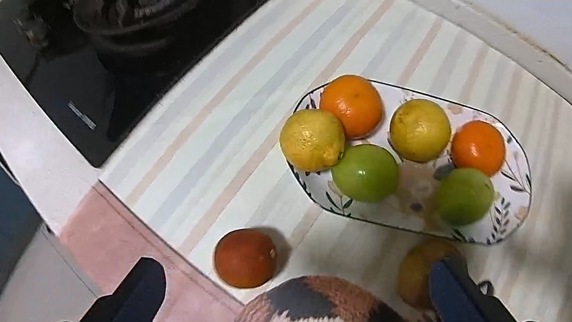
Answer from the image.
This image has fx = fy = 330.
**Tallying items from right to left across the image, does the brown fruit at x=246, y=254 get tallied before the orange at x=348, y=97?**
no

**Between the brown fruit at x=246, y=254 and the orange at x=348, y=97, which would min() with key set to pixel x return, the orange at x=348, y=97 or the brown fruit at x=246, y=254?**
the brown fruit

